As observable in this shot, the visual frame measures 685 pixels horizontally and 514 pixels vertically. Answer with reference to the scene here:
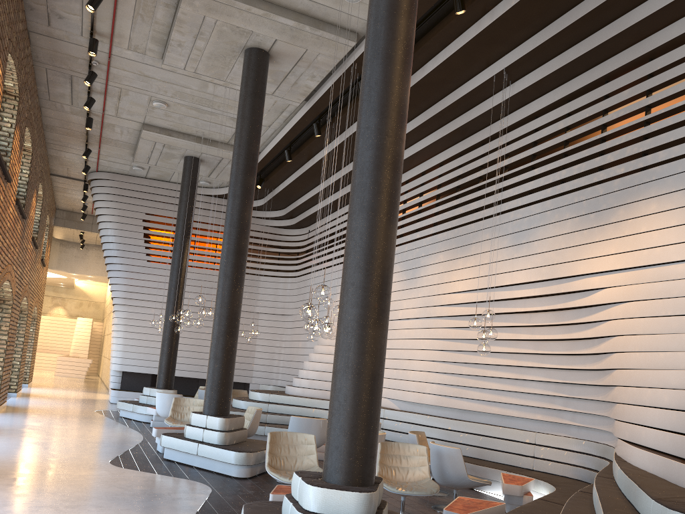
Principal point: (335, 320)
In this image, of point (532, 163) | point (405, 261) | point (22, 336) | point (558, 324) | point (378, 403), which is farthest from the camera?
point (22, 336)

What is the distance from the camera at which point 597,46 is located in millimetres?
6666

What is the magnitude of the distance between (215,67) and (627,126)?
6.07 meters

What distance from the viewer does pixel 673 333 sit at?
225 inches

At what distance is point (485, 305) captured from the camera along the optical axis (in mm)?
8613

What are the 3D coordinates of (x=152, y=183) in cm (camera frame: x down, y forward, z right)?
(-373, 1597, -495)

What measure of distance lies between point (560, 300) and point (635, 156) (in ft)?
6.00

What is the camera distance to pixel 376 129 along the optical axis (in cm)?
426

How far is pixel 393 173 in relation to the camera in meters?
4.27

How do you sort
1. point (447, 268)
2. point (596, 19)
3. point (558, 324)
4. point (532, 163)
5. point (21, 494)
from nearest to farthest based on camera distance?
point (21, 494) → point (596, 19) → point (558, 324) → point (532, 163) → point (447, 268)

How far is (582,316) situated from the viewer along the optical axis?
23.1ft

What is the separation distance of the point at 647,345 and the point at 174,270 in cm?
1003

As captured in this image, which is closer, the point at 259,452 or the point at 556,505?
the point at 556,505

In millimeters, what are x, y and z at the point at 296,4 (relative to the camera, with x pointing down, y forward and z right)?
(-4100, 7643, -505)

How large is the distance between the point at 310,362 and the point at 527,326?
5.16m

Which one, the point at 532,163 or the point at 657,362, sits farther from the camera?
the point at 532,163

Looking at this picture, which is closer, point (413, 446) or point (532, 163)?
point (413, 446)

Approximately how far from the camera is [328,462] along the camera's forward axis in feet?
13.6

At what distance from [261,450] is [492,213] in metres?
4.69

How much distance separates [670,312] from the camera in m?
5.77

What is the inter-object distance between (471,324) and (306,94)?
499 centimetres

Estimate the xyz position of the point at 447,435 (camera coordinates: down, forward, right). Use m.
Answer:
(1.81, 9.31, 1.76)

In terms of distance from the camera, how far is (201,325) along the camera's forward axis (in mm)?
9553
